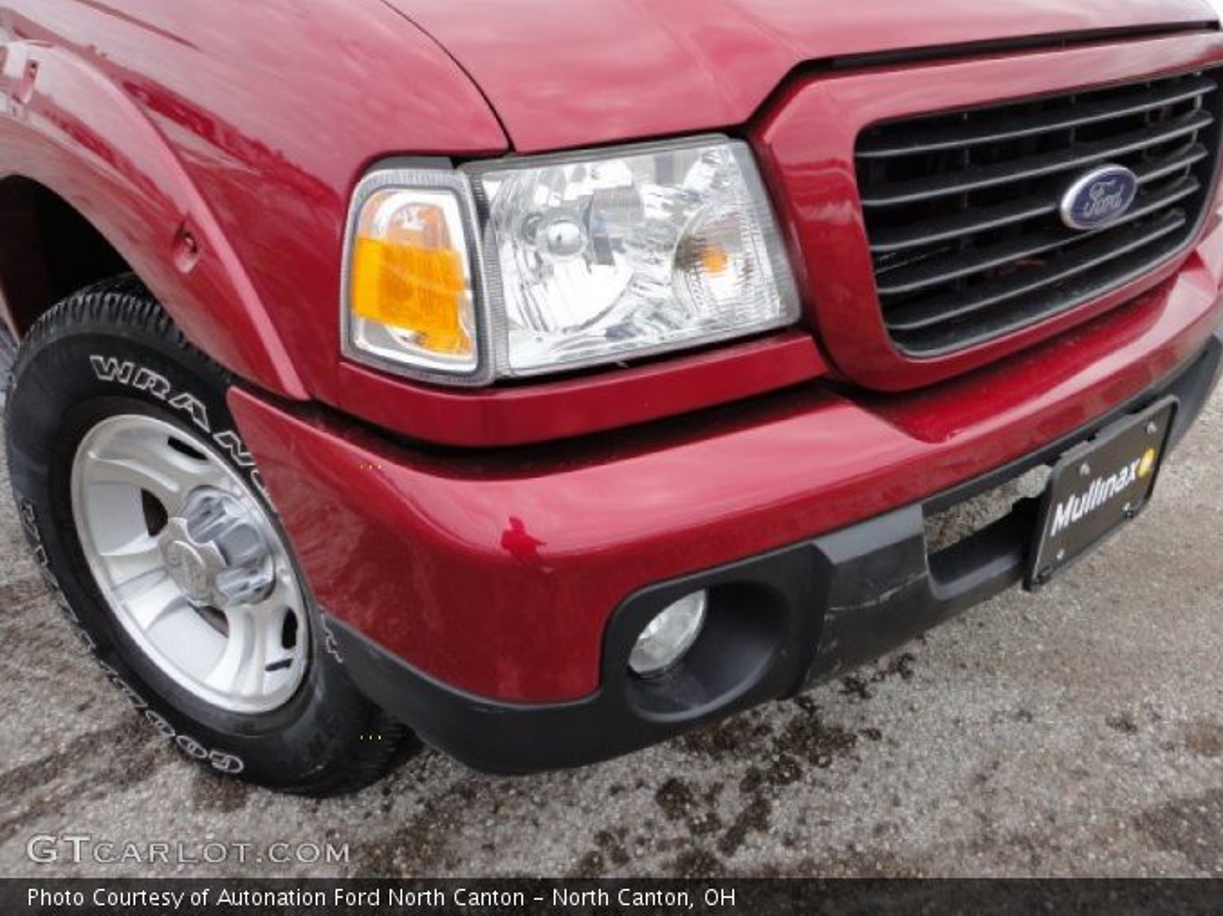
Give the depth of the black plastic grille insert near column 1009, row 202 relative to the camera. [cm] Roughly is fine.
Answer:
~162 centimetres.
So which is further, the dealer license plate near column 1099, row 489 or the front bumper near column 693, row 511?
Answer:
The dealer license plate.
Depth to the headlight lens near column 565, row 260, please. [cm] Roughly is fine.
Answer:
~135 centimetres.
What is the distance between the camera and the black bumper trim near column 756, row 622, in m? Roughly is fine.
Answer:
~1.47 metres.
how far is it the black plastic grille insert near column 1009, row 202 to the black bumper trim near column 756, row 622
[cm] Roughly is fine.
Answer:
~59 centimetres.
